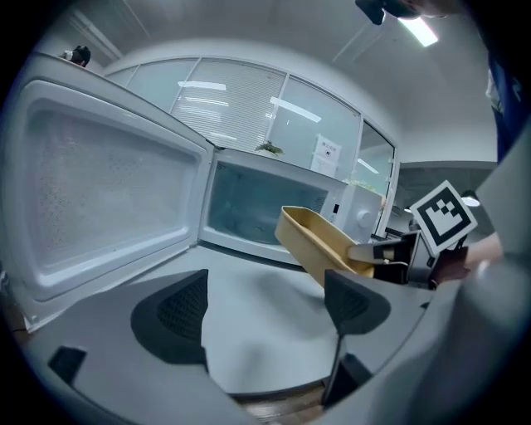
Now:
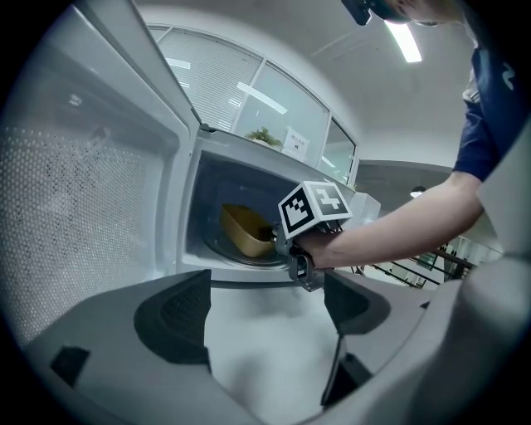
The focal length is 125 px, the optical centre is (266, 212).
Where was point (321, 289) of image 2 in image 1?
[313, 279]
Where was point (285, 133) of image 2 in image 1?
[316, 140]
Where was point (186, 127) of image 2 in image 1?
[203, 148]
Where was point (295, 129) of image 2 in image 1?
[326, 136]
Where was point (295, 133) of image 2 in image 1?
[326, 140]
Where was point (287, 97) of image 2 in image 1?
[315, 106]
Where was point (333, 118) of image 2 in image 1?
[366, 121]
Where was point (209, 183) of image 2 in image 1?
[236, 185]
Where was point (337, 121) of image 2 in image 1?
[371, 124]
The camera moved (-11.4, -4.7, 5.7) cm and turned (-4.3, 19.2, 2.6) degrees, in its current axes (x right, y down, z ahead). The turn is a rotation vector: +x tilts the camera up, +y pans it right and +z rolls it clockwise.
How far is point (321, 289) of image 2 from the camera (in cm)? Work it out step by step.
Same point in image 1: (313, 279)
Lens distortion: too large to triangulate
Estimated depth ≈ 27.3 cm
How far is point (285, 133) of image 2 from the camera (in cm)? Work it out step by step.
Same point in image 1: (316, 140)
Lens distortion: too large to triangulate
Estimated depth ≈ 118.3 cm
